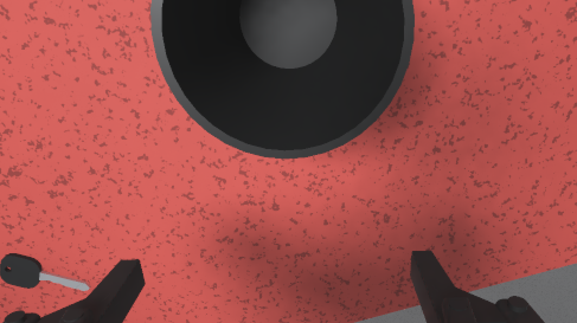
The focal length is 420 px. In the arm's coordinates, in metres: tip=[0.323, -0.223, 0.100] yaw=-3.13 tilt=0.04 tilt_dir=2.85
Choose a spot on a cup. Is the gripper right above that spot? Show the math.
Cup: at (283, 50)
Where the gripper would land: (283, 150)
Gap right in the image ≈ 0.003 m
Gap up in the image ≈ 0.055 m
Image right, in the arm's axes = (cos(yaw), sin(yaw)) = (cos(-3.13), sin(-3.13)) = (-1.000, -0.012)
Image up, in the arm's axes = (-sin(yaw), cos(yaw)) = (0.012, -1.000)
Move = gap right · image right + gap up · image up = 0.003 · (-1.000, -0.012) + 0.055 · (0.012, -1.000) = (-0.002, -0.055) m
Goal = tip + move = (0.323, -0.223) + (-0.002, -0.055) = (0.321, -0.278) m
Distance to move = √((-0.002)² + (-0.055)²) = 0.055 m
Lined up (within 0.02 m)? 0.055 ≥ 0.02, so no
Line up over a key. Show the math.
Key: at (32, 273)
Where the gripper would land: (283, 150)
Gap right in the image ≈ -0.161 m
Gap up in the image ≈ -0.073 m
Image right, in the arm's axes = (cos(yaw), sin(yaw)) = (cos(-3.13), sin(-3.13)) = (-1.000, -0.012)
Image up, in the arm's axes = (-sin(yaw), cos(yaw)) = (0.012, -1.000)
Move = gap right · image right + gap up · image up = -0.161 · (-1.000, -0.012) + (-0.073) · (0.012, -1.000) = (0.160, 0.075) m
Goal = tip + move = (0.323, -0.223) + (0.160, 0.075) = (0.483, -0.148) m
Distance to move = √(0.160² + 0.075²) = 0.177 m
Lined up to begin with (within 0.02 m)? 0.177 ≥ 0.02, so no
